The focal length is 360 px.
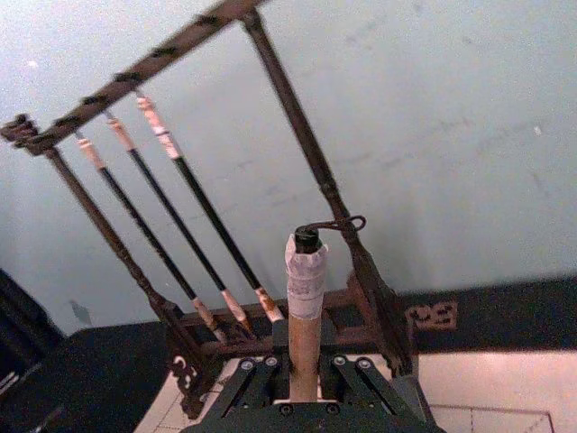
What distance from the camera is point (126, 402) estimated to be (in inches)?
20.01

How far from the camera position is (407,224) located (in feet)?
1.26

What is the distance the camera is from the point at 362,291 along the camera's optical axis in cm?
29.5

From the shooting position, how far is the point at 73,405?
1.876 ft

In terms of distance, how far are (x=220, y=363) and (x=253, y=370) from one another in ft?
1.18

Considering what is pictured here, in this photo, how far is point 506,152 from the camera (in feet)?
1.02

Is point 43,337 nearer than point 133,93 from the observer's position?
No

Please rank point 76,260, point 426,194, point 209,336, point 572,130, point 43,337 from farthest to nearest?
1. point 43,337
2. point 76,260
3. point 209,336
4. point 426,194
5. point 572,130

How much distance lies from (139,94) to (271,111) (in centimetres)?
14.4

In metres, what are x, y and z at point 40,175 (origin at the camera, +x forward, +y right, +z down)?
(0.578, -0.405, -0.068)

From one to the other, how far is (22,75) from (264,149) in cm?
35.4

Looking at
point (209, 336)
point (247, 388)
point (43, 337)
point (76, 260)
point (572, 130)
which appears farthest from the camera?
point (43, 337)

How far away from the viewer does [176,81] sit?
39.3cm

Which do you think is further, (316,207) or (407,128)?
(316,207)

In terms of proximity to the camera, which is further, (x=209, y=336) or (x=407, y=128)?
(x=209, y=336)

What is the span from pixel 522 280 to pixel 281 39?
344 millimetres

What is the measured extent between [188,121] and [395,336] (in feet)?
1.05

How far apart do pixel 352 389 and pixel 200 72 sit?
351 mm

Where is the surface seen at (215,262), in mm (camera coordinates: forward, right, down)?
(535, -106, 68)

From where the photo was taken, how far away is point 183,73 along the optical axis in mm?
385

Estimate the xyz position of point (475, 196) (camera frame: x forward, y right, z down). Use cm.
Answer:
(34.2, 18.3, -2.0)

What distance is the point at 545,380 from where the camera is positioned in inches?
10.71

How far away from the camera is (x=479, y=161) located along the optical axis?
32.4 cm
